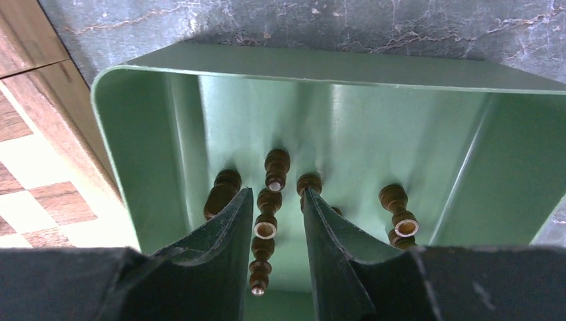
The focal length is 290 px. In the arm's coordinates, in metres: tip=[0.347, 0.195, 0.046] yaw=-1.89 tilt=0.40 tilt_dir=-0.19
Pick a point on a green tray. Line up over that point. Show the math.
Green tray: at (446, 127)
Where the gripper would land: (278, 185)
Error right in the picture ≈ 0.095 m
Error up in the picture ≈ 0.026 m
Picture right, in the arm's axes = (cos(yaw), sin(yaw)) = (cos(-1.89), sin(-1.89)) = (-0.314, -0.949)
Picture up, in the arm's axes = (-sin(yaw), cos(yaw)) = (0.949, -0.314)
Move = error right * picture right + error up * picture up = 0.095 * (-0.314, -0.949) + 0.026 * (0.949, -0.314) = (-0.005, -0.098) m
New position = tip + move = (0.347, 0.195) + (-0.005, -0.098) = (0.342, 0.097) m
Distance to move = sqrt((-0.005)^2 + (-0.098)^2) = 0.098 m
Lined up before moving (within 0.02 m)? 0.098 >= 0.02, so no
